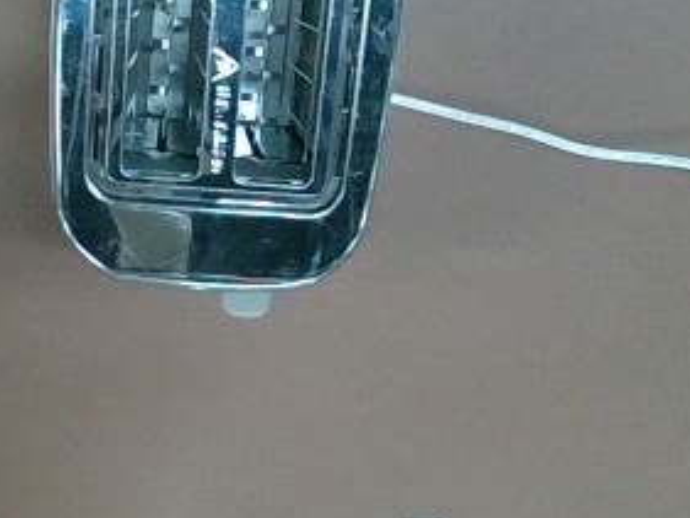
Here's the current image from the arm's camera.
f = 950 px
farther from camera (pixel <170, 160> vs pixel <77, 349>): Pixel <77, 349>.
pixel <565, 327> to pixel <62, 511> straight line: 37.5 cm.
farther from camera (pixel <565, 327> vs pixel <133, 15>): Pixel <565, 327>.
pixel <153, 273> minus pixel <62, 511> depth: -22.1 cm.
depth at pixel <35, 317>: 62.2 cm.
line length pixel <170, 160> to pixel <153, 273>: 5.5 cm.
